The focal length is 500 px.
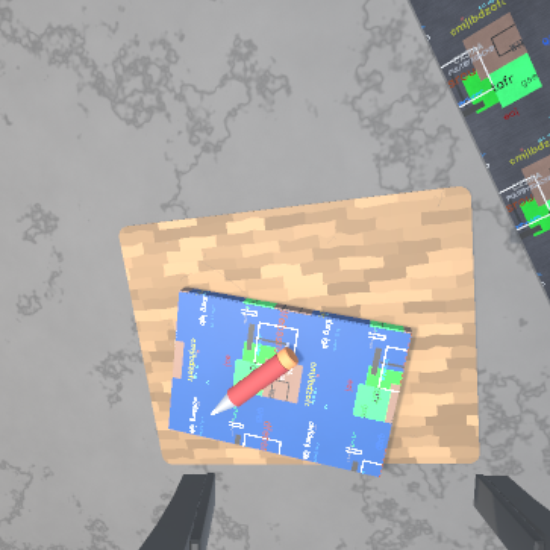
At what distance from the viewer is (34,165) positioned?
47.3 cm

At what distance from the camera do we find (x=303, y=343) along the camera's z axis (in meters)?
0.437

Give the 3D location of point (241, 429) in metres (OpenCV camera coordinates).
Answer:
(-0.032, 0.148, 0.465)

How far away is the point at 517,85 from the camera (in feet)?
3.090

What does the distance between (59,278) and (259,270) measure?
0.671 ft

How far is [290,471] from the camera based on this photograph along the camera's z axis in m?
0.485

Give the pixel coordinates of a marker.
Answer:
[258,379]

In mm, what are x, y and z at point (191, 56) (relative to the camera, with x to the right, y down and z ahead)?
(-70, -181, 426)

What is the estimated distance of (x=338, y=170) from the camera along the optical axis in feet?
1.380

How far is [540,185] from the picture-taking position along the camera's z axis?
965 mm

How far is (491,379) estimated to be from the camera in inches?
16.89

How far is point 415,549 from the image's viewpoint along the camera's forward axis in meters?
0.475

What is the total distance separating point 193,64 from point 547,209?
80.6 centimetres

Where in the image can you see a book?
(305, 400)
